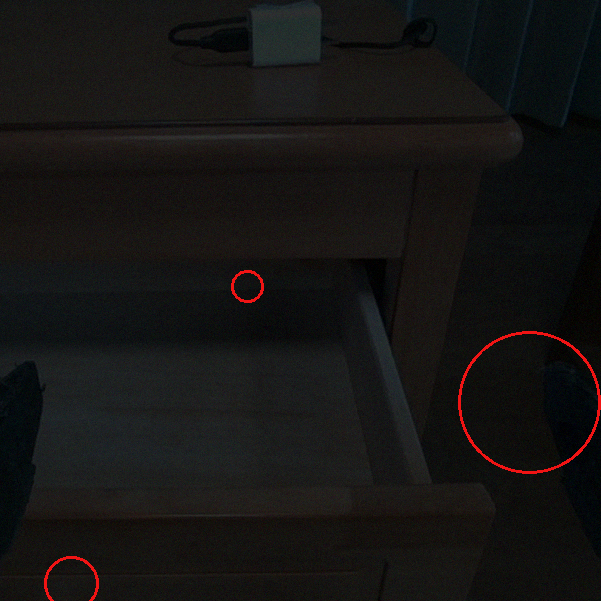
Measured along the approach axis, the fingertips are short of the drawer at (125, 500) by 8.1 centimetres.
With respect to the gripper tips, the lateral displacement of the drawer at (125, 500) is 5.0 centimetres to the left.
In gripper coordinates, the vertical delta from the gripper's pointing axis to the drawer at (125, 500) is 13.8 centimetres down.
